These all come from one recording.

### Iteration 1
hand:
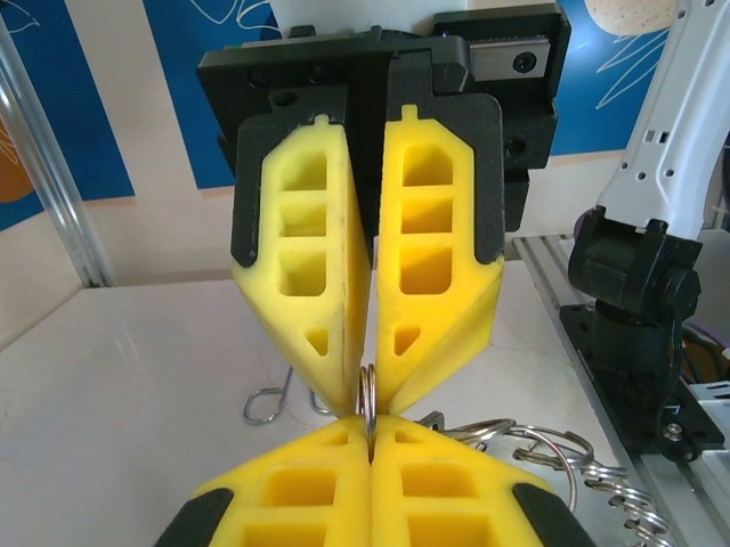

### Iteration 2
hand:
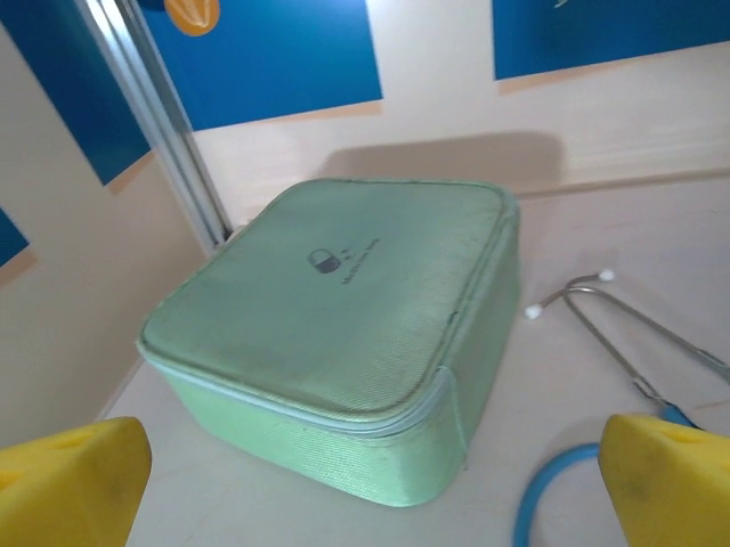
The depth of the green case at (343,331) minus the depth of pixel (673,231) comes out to -14.3 centimeters.
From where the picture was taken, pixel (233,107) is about 54.8 centimeters away.
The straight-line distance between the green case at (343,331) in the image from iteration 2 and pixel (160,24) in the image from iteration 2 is 44.6 centimeters.
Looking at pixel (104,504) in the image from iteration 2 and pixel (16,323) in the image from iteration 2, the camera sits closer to pixel (104,504) in the image from iteration 2.
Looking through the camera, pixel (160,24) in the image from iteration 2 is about 50.0 centimeters away.
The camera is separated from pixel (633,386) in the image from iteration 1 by 38.3 centimeters.
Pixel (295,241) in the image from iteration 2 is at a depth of 37.3 centimeters.
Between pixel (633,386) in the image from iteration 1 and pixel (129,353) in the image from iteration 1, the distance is 55.0 centimeters.
